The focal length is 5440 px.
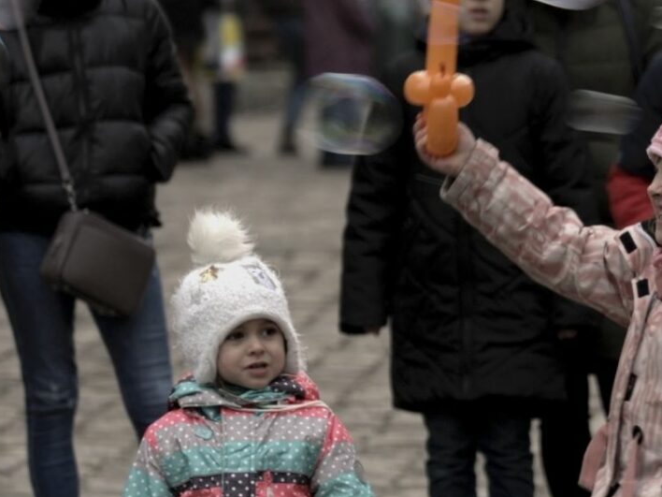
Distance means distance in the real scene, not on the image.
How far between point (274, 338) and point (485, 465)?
3.58m

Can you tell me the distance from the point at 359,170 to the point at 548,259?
3432 mm

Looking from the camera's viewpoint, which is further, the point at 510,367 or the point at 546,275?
the point at 510,367

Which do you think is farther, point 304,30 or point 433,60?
point 304,30

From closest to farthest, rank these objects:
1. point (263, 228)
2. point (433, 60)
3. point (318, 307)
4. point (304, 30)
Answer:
point (433, 60), point (318, 307), point (263, 228), point (304, 30)

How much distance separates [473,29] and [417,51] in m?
0.15

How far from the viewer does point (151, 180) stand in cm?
1357

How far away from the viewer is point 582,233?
9.85 meters

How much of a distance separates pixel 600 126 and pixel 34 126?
141cm

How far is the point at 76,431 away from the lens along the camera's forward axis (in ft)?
61.1

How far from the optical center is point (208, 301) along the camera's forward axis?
967 centimetres

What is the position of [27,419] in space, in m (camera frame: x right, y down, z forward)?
(-0.75, 0.42, 13.50)

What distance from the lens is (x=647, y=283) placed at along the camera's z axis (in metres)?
9.62

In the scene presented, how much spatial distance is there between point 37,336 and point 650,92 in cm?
178

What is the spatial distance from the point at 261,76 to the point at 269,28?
1164 millimetres

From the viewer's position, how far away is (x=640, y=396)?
30.4 ft

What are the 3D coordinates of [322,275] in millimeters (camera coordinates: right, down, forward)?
(-41, 126, 25225)

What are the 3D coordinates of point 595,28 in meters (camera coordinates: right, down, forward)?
(0.67, -0.56, 13.74)

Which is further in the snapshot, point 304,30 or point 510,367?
point 304,30

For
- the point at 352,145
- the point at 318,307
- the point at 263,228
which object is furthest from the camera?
the point at 263,228

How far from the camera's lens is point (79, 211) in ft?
43.5

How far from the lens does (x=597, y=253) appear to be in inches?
386

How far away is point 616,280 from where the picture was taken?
32.1 ft
